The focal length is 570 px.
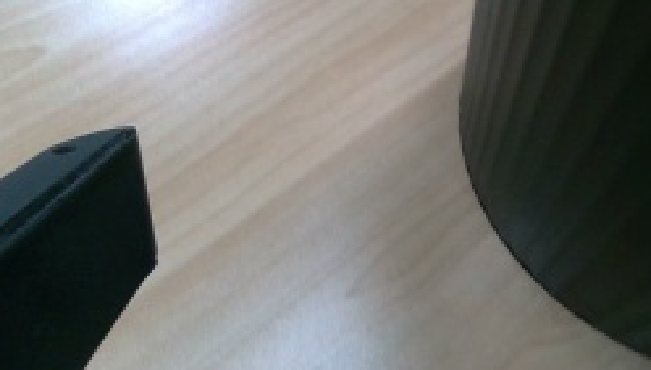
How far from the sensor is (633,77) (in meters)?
0.116

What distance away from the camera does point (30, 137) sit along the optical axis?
239 millimetres

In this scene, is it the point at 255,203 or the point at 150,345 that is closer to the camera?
the point at 150,345

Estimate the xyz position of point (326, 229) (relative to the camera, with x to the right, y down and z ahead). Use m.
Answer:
(0.001, 0.016, 0.213)

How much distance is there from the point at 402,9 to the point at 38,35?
0.163 meters

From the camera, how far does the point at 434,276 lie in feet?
0.661

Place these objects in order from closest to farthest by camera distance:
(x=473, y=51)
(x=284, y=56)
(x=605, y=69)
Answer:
(x=605, y=69) < (x=473, y=51) < (x=284, y=56)

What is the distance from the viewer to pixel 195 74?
0.822ft

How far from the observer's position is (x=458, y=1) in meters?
0.265

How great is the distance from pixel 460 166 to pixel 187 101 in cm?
11.6

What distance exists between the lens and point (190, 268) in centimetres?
20.9

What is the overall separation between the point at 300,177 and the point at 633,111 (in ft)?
0.428

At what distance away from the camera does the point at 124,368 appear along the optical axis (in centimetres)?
19.4

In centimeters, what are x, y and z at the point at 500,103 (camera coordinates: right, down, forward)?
(5.4, -2.5, 17.1)

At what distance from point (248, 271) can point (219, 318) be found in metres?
0.018

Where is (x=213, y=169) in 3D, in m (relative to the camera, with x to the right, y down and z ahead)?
(-0.042, -0.006, 0.228)

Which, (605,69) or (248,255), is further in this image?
(248,255)

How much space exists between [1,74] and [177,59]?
0.072 meters

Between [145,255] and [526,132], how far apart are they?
11.5cm

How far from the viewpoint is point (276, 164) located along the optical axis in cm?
22.7

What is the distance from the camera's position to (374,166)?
224 mm

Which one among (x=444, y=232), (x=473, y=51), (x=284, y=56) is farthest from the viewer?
(x=284, y=56)
